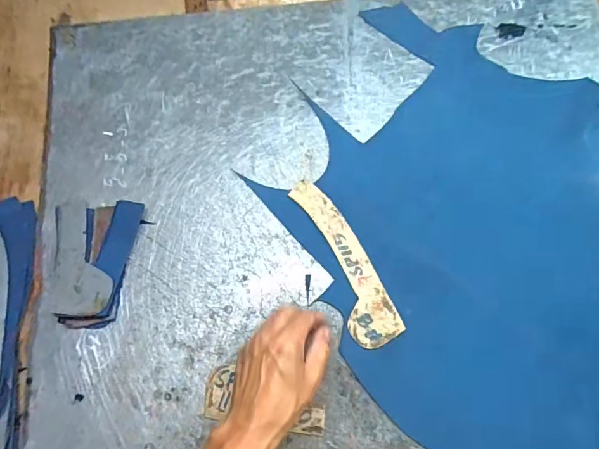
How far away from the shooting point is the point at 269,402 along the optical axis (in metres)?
0.351

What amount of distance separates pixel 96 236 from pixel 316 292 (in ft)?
0.885

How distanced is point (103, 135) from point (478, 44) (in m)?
0.514

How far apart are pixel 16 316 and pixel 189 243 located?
20.6cm

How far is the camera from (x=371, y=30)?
22.73 inches

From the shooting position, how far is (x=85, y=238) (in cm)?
49.3

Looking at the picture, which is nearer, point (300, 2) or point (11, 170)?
point (11, 170)

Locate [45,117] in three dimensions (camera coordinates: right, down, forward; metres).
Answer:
(-0.331, -0.140, 0.551)

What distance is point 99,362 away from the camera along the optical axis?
46.0 centimetres

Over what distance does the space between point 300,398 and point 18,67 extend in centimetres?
56.7

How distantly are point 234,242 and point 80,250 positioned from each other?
178 mm

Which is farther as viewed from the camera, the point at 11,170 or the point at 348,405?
the point at 11,170

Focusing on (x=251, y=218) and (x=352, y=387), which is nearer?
(x=352, y=387)

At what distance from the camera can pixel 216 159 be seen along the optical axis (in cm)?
53.2

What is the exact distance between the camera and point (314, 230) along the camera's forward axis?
1.630 feet

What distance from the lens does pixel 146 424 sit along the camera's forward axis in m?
0.443

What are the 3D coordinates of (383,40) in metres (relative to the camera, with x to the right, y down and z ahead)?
(0.114, -0.250, 0.572)

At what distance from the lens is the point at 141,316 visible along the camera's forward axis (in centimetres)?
47.5

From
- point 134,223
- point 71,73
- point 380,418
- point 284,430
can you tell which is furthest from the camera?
point 71,73

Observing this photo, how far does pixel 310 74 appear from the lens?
0.562 meters

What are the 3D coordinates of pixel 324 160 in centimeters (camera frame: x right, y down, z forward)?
(3.1, -8.0, 52.2)

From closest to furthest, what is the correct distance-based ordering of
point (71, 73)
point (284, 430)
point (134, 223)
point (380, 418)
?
point (284, 430), point (380, 418), point (134, 223), point (71, 73)

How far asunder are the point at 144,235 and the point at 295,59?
0.999 ft
